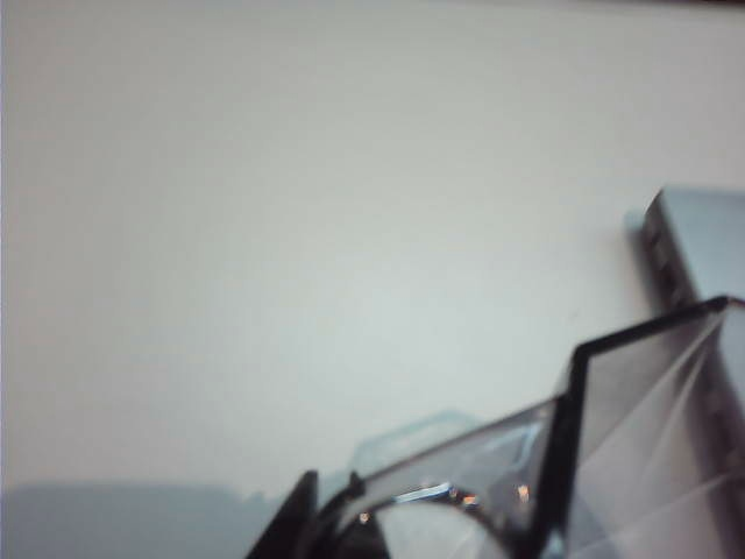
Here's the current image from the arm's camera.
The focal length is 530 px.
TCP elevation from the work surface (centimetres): 7
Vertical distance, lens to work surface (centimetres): 16
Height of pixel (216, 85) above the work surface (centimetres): 0
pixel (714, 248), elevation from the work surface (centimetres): 2
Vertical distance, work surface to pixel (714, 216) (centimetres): 2
